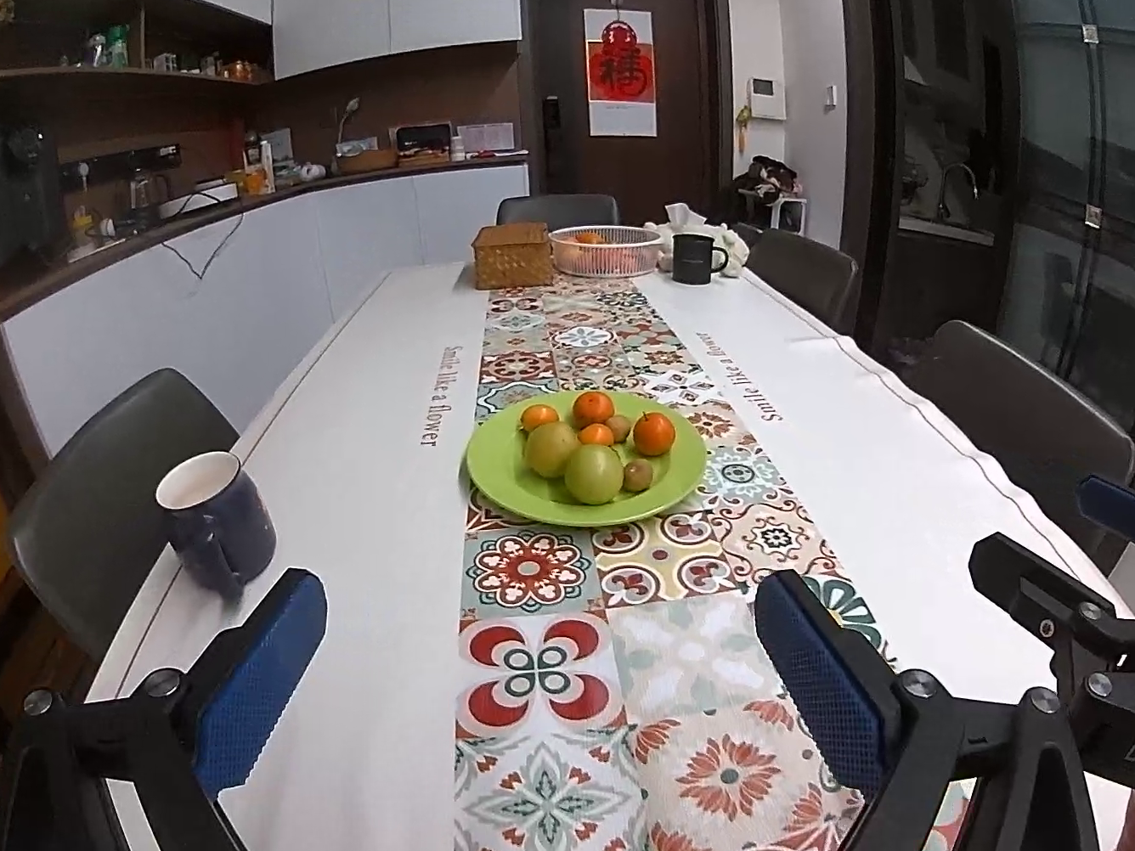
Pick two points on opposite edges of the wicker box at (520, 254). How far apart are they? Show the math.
Physical size ≈ 14.9 cm
Opposite edges: (475, 258), (549, 253)
Size in pixels = √((549 − 475)² + (258 − 253)²) = 74 px
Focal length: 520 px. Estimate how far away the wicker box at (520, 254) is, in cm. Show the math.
Depth = focal length × physical size / size in pixels = 520 × 14.9 / 74 = 104.7 cm
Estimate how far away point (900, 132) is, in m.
1.438
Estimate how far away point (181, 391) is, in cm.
53.9
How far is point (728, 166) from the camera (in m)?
2.135
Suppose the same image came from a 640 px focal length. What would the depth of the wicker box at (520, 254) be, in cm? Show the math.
Depth = focal length × physical size / size in pixels = 640 × 14.9 / 74 = 128.9 cm
